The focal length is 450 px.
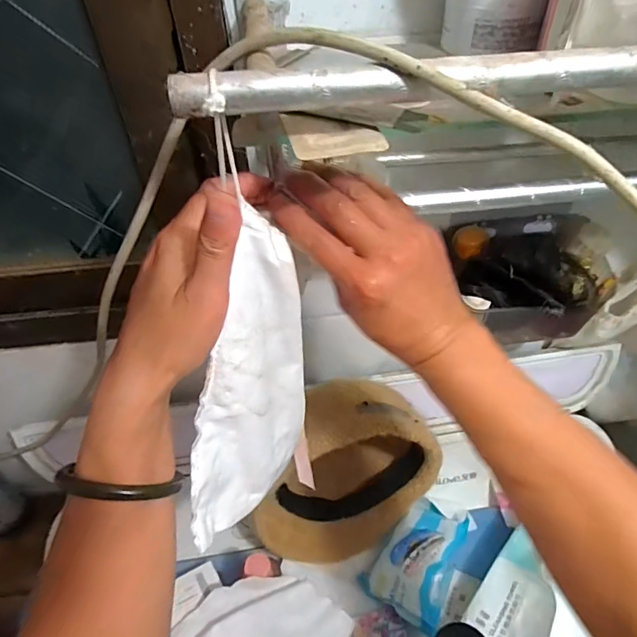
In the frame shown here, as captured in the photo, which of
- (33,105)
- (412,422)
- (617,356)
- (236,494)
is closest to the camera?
(236,494)

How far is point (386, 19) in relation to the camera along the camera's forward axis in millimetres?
357

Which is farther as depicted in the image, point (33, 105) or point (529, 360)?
point (529, 360)

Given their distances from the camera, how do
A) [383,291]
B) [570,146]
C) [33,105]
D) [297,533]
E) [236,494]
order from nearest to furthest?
[570,146] → [383,291] → [236,494] → [33,105] → [297,533]

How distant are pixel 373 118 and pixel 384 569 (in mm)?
505

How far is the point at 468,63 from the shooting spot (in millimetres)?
216

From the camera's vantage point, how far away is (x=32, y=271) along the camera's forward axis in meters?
0.494

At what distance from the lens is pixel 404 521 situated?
0.582 metres

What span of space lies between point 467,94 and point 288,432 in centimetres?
27.8

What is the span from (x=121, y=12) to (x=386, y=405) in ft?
1.414

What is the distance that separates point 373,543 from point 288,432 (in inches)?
11.84

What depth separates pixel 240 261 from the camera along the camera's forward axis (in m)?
0.262

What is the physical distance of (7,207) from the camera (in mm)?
458

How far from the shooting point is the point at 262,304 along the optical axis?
297 mm

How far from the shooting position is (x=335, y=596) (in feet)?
1.827

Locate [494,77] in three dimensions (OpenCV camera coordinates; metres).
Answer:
(0.086, -0.117, 0.218)

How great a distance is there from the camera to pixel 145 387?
24.1 cm

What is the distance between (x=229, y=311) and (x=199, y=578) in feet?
1.460

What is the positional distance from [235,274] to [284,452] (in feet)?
0.606

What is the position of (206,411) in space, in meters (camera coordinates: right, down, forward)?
(-0.073, 0.061, 0.296)

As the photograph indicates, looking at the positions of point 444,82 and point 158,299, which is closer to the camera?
point 444,82

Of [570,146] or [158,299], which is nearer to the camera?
[570,146]

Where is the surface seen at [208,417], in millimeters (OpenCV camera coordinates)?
(-72, 65, 299)
